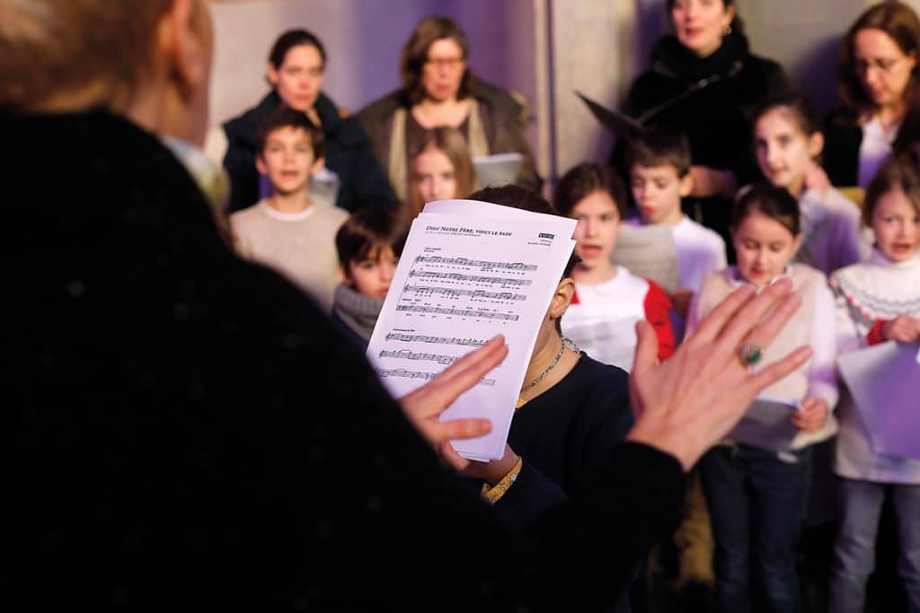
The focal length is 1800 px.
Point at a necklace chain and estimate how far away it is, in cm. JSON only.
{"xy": [552, 364], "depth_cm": 263.2}
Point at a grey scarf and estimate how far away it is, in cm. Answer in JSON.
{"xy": [357, 310], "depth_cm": 362.7}
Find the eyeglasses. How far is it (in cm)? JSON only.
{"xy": [877, 65], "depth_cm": 386.6}
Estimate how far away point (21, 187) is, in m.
1.79
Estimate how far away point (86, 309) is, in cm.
178.2
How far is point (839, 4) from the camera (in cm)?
437.2
